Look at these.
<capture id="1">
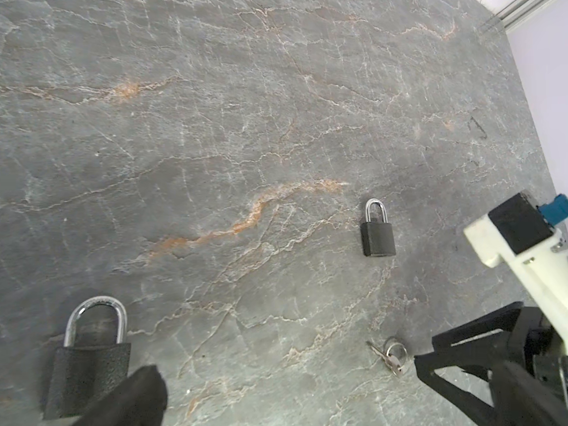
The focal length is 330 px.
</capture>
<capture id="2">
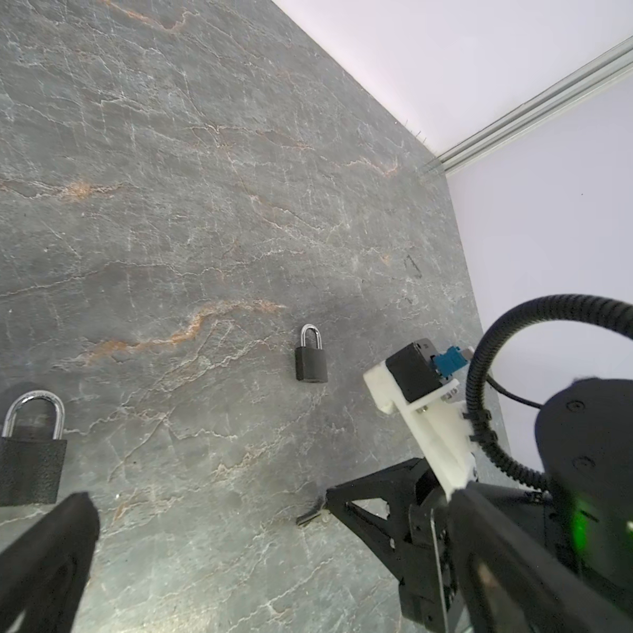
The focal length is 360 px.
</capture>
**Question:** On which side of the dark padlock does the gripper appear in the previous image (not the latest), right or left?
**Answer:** left

